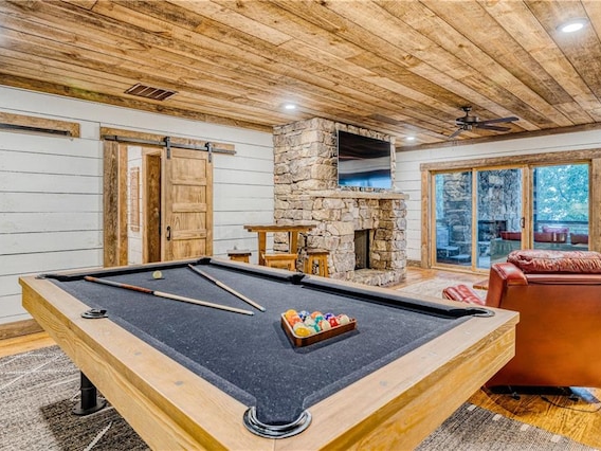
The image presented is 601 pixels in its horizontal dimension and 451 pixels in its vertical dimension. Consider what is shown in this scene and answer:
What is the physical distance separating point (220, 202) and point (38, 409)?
320 cm

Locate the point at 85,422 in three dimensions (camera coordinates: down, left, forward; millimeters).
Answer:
(1130, 1232, 2195)

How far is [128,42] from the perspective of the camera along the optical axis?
2816 millimetres

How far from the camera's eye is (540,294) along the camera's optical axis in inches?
83.8

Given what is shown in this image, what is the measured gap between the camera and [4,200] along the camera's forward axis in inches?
141

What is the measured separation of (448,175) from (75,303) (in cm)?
697

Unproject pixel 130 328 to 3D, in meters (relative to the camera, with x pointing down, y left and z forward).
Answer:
(0.37, 0.60, 1.36)

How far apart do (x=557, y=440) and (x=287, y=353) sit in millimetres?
1744

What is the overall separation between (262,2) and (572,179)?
5871 mm

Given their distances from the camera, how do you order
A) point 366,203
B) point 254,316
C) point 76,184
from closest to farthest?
point 254,316 < point 76,184 < point 366,203

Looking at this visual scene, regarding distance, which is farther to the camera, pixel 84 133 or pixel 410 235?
pixel 410 235

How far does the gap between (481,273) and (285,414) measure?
6.82 meters

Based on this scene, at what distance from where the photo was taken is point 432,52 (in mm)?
2978

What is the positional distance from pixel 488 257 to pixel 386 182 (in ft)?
8.48

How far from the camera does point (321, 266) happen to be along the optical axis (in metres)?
4.76

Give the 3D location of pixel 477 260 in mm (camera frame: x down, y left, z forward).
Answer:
(650, -3252, 6989)

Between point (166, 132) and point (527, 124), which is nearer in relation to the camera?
point (166, 132)

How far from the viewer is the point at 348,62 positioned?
3.20 metres

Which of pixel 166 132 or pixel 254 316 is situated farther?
pixel 166 132

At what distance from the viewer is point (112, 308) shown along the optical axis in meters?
1.73

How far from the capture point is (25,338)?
3650mm

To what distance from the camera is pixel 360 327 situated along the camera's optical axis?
4.69ft

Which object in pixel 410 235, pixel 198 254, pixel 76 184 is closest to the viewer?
pixel 76 184
